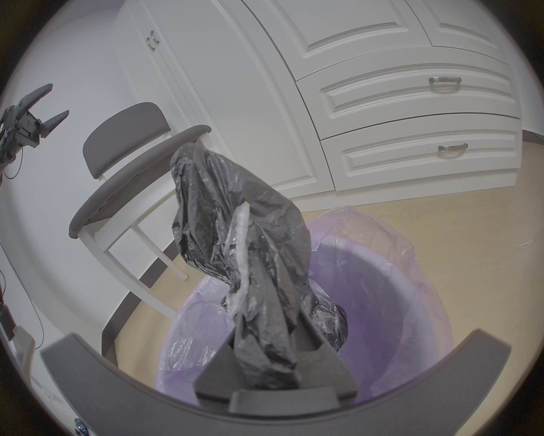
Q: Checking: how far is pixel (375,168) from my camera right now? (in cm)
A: 37.4 cm
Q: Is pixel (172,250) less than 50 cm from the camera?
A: nope
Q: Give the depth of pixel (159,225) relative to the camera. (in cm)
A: 83.3 cm
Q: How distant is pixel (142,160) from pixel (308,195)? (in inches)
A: 20.2 in
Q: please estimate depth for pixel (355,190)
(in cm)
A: 45.5 cm
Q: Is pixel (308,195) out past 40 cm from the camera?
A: yep
